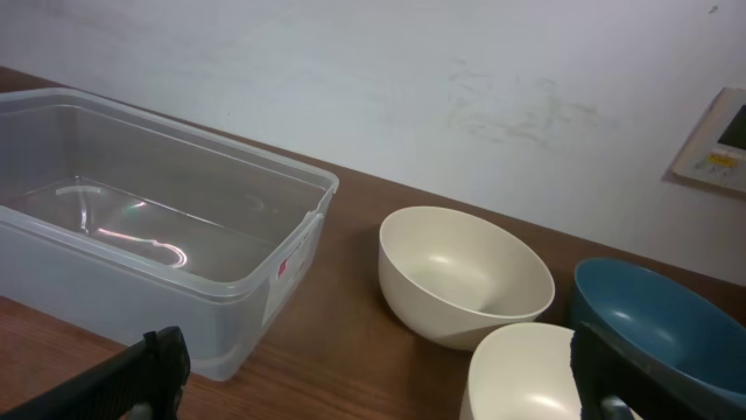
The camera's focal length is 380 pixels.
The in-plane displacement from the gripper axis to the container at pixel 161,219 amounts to 8.7 inches to the left and 4.1 inches down.
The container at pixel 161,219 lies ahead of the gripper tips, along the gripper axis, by 11.2 inches.
